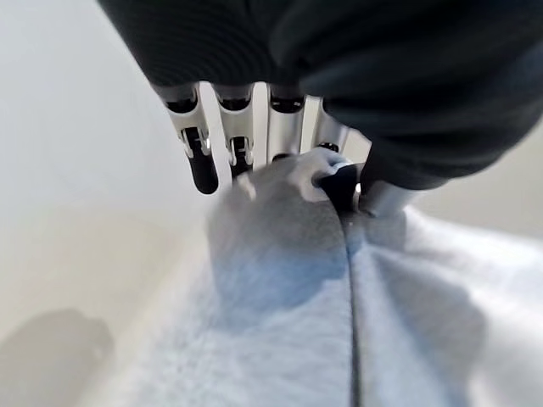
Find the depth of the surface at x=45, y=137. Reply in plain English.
The depth is 0.153 m.
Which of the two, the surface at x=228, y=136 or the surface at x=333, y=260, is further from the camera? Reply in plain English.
The surface at x=228, y=136 is further away.
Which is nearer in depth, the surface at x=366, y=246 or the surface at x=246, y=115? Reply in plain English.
The surface at x=366, y=246 is nearer the lens.
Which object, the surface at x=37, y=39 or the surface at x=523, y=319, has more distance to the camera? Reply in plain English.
the surface at x=37, y=39
